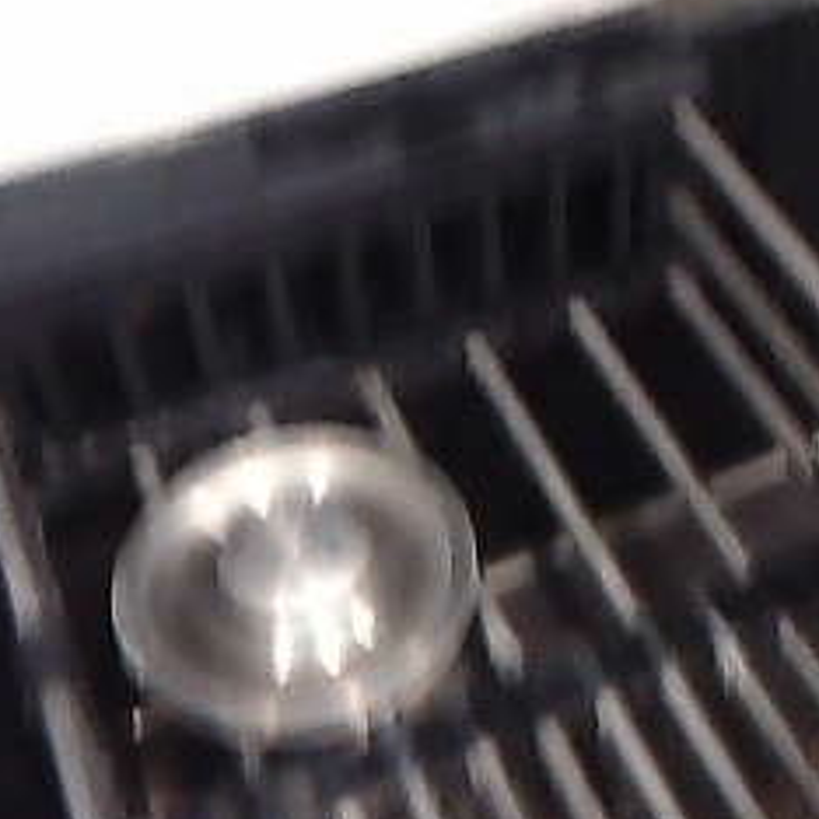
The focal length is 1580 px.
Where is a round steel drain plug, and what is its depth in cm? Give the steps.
Position in the image: (292, 575)
Endpoints: (113, 588), (477, 588)
Size in pixels = 477 - 113 = 364 px
True size: about 8.7 cm
Depth = focal length * true size / size in pixels = 1580 * 8.7 / 364 = 37.8 cm
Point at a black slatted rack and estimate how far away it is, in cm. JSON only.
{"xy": [757, 600], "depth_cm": 38.9}
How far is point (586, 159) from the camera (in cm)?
42.3
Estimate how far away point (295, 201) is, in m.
0.390
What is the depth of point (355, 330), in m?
0.431
